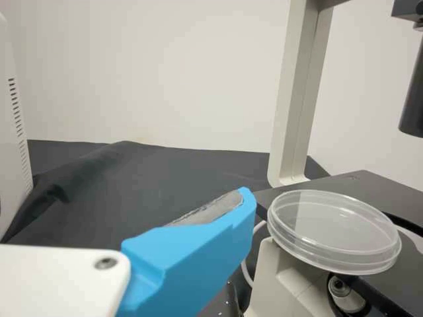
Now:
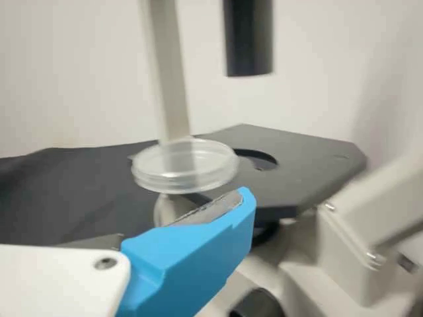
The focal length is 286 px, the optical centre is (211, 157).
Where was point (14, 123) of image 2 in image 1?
[101, 113]
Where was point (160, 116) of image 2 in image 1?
[276, 147]
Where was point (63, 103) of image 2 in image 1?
[148, 101]
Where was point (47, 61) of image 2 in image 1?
[142, 59]
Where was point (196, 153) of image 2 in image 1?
[336, 209]
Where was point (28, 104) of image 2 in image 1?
[117, 97]
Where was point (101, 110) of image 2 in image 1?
[181, 114]
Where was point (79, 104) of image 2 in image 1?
[163, 104]
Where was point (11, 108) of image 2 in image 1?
[101, 99]
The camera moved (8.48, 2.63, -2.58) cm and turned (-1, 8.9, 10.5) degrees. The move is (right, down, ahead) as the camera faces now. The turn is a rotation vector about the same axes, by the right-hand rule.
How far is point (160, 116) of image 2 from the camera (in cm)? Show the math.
Same point in image 1: (276, 147)
Lens distortion: small
Without the rotation = (276, 147) rotated by (1, -8.9, -10.5) degrees = (228, 135)
Parallax in x = 228 − 160 = 68 px
Pixels from centre = 228 − 211 = 17 px
Depth = (focal length × move right − pixels from centre × move ahead) / parallax = (286 × 8.48 − 17 × (-2.58)) / 68 = (2425.28 − (-43.86)) / 68 = 2469.14 / 68 = 36.3 cm
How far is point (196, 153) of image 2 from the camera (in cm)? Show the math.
Same point in image 1: (336, 209)
Lens distortion: small
Without the rotation = (336, 209) rotated by (1, -8.9, -10.5) degrees = (292, 183)
Parallax in x = 292 − 196 = 96 px
Pixels from centre = 292 − 211 = 81 px
Depth = (focal length × move right − pixels from centre × move ahead) / parallax = (286 × 8.48 − 81 × (-2.58)) / 96 = (2425.28 − (-208.98)) / 96 = 2634.26 / 96 = 27.4 cm
